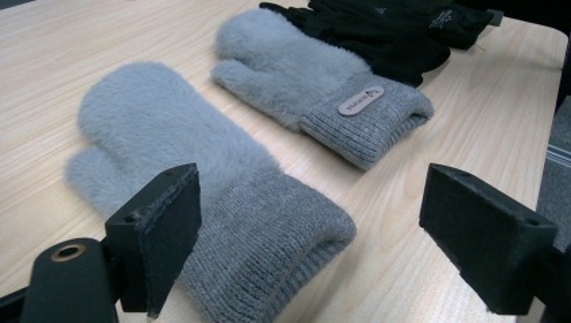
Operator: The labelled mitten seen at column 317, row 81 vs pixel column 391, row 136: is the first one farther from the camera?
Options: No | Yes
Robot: Yes
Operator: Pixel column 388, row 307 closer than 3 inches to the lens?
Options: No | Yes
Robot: No
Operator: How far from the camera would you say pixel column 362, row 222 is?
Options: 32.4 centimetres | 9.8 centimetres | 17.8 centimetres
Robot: 17.8 centimetres
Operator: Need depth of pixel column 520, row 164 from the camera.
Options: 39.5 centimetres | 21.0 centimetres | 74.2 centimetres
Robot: 21.0 centimetres
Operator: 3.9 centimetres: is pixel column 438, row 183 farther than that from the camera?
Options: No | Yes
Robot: Yes
